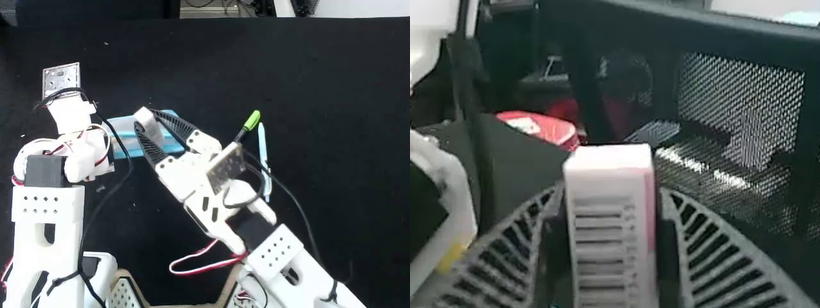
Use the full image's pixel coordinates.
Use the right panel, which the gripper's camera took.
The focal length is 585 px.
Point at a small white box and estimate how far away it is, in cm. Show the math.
Pixel: (609, 291)
Edge pixels: (573, 284), (655, 282)
Size in the image = √((655 − 573)² + (284 − 282)²) = 82 px
Actual size ≈ 1.7 cm
Distance from the camera = focal length × actual size ÷ size in the image = 585 × 1.7 ÷ 82 = 12.1 cm
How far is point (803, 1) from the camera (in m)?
2.215
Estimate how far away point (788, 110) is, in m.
0.488
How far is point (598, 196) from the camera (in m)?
0.117
